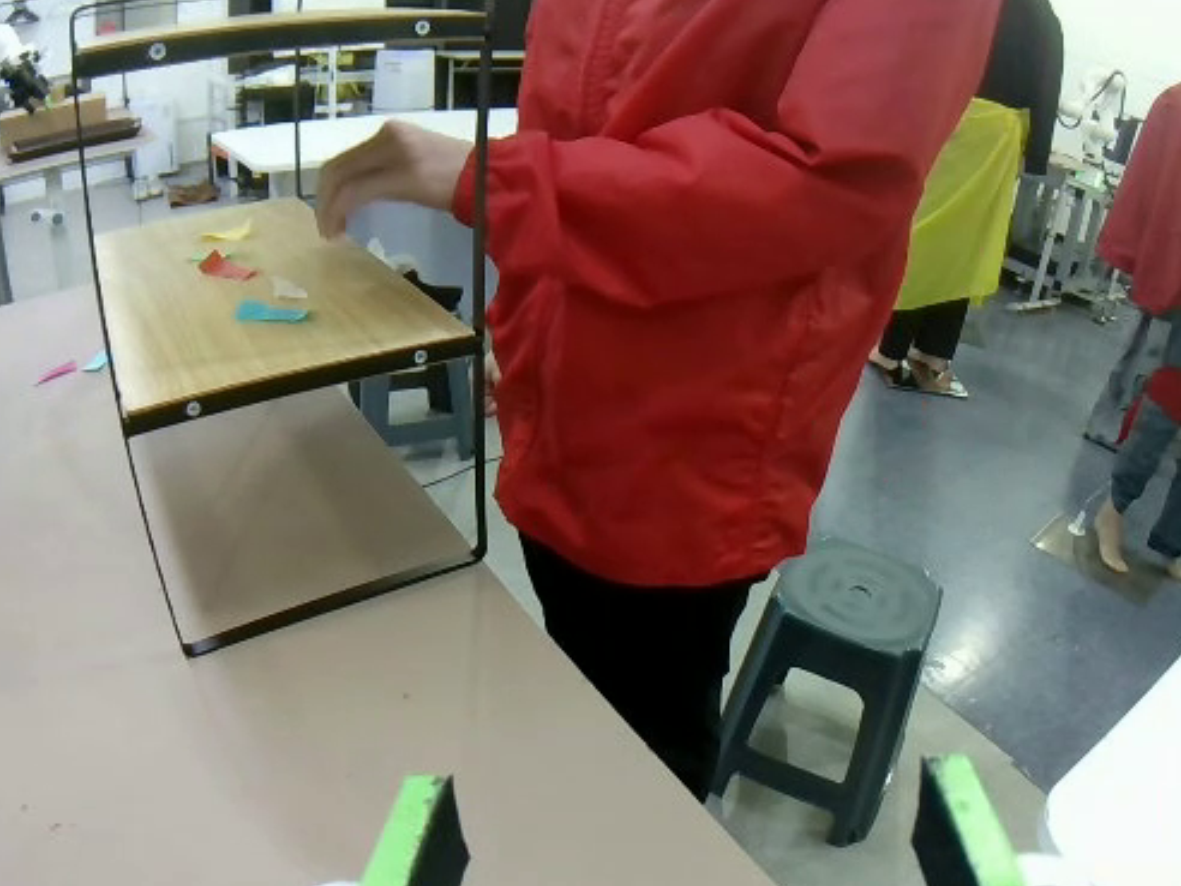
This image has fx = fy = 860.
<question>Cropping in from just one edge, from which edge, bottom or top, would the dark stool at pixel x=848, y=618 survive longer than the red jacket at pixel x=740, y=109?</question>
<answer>top</answer>
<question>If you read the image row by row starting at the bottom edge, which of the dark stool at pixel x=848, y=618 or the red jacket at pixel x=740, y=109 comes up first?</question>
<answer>the dark stool</answer>
